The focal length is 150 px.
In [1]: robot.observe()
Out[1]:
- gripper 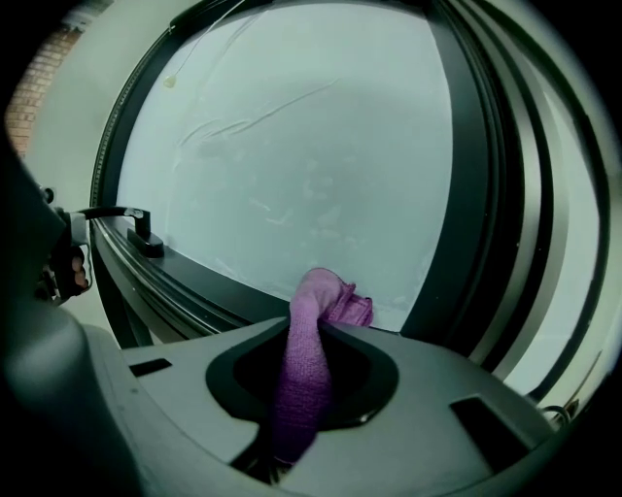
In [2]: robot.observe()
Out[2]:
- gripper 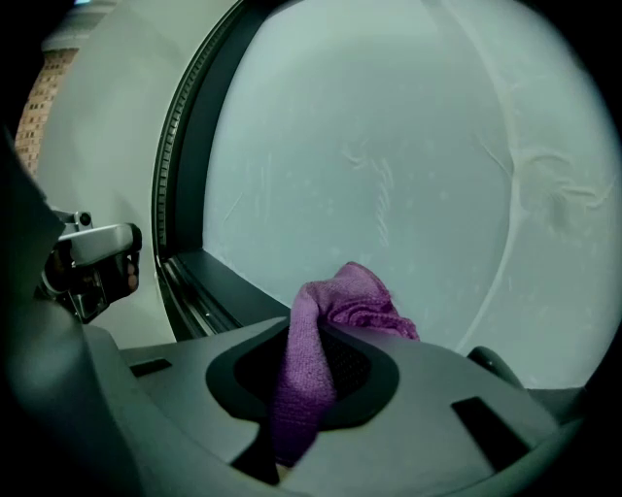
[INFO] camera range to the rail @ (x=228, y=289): 16.1 centimeters
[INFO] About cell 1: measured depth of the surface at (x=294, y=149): 14.0 centimeters
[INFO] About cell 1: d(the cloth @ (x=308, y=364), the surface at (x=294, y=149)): 18.7 centimeters
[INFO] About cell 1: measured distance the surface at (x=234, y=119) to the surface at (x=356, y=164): 17.0 centimeters
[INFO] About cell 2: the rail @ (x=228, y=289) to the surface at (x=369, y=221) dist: 17.0 centimeters
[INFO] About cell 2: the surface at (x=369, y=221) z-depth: 10.5 centimeters
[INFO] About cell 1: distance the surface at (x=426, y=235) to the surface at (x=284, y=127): 19.4 centimeters
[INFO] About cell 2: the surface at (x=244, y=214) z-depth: 17.6 centimeters
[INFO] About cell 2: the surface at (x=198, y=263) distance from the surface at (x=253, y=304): 12.9 centimeters
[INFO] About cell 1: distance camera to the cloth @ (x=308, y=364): 7.2 centimeters
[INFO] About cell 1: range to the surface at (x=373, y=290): 14.7 centimeters
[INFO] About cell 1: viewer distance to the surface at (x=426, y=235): 13.0 centimeters
